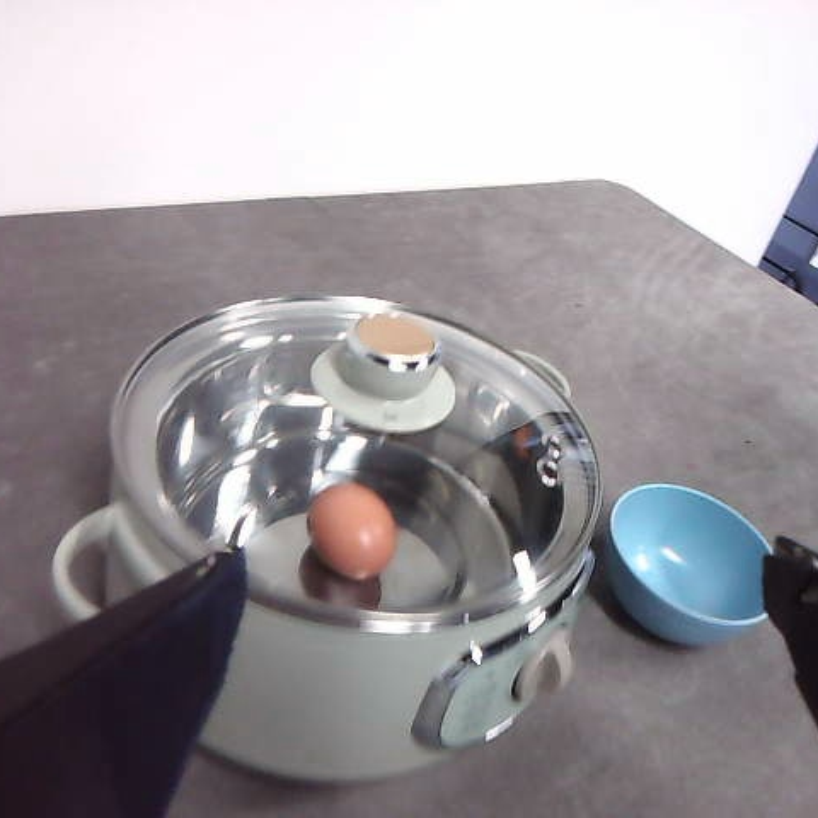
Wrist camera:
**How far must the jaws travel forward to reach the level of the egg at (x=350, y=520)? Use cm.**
25.4

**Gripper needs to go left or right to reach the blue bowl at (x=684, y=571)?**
right

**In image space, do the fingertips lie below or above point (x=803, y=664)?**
above

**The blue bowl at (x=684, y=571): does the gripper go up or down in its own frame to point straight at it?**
down

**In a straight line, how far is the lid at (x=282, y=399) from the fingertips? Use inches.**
13.5

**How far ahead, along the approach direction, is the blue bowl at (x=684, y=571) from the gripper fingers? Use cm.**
35.5

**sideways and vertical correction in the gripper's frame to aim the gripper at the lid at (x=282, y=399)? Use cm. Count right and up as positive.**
-13.1, -7.9

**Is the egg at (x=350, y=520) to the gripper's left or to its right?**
left

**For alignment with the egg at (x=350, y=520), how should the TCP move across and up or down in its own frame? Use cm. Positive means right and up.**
-8.5, -12.9

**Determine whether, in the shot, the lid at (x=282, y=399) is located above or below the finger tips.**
above

